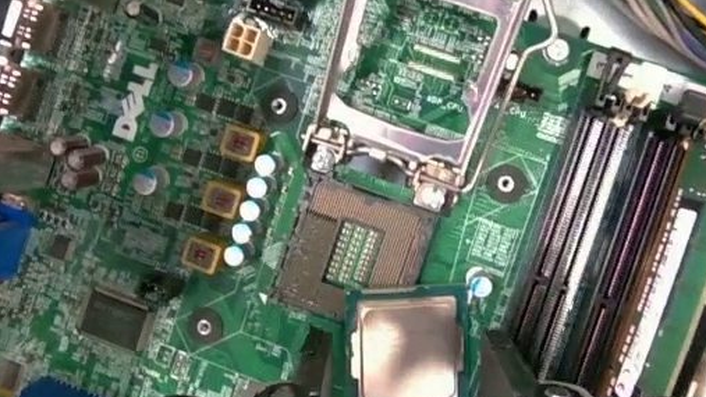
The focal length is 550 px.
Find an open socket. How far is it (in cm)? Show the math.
Position in the image: (355, 252)
Edges: (294, 237), (417, 278)
Size in pixels = sqrt((417 - 294)**2 + (278 - 237)**2) = 130 px
True size ~ 4.0 cm
Distance = focal length * true size / size in pixels = 550 * 4.0 / 130 = 16.9 cm
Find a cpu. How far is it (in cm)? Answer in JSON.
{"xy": [407, 343], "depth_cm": 16.4}
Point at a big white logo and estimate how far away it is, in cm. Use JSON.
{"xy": [141, 103], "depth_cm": 18.1}
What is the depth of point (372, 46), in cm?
17.6
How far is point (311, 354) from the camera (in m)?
0.135
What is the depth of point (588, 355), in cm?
16.3
